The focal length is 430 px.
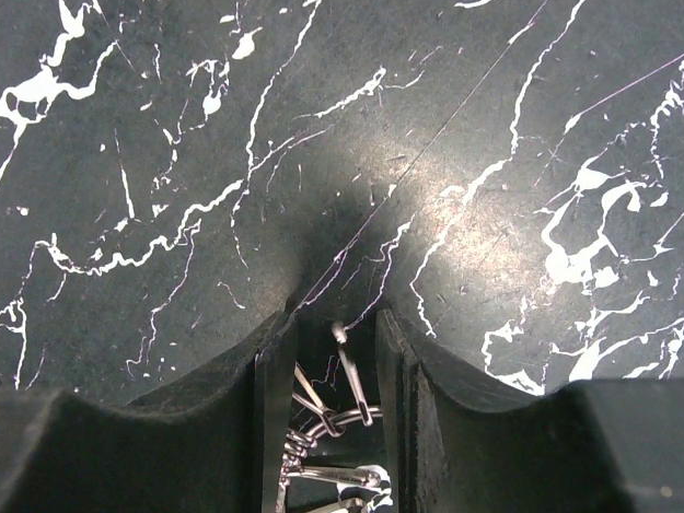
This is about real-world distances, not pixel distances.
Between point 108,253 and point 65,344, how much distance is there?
0.132ft

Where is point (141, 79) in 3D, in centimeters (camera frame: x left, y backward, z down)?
(7.0, -15.1, -6.2)

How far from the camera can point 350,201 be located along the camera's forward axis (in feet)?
0.491

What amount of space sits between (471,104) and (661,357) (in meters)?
0.110

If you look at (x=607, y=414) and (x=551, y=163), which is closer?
(x=607, y=414)

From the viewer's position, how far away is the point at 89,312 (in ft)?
0.529

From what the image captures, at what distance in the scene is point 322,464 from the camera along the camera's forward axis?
0.527ft

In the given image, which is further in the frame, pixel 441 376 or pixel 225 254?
pixel 225 254

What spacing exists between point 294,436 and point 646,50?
17.8 cm

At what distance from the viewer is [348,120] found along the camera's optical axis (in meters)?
0.147

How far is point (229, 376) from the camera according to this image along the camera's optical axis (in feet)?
0.284

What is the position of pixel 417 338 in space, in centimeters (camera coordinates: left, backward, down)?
(-1.9, -11.0, 2.1)

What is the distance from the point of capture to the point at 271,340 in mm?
111

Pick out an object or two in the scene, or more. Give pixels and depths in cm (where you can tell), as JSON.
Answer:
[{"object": "table", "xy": [159, 128], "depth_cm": 15.2}, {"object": "keyring", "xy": [334, 418]}]

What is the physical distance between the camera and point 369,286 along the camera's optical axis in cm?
15.2

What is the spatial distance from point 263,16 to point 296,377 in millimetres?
126

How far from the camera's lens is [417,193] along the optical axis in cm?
14.8

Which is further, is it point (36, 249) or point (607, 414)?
point (36, 249)
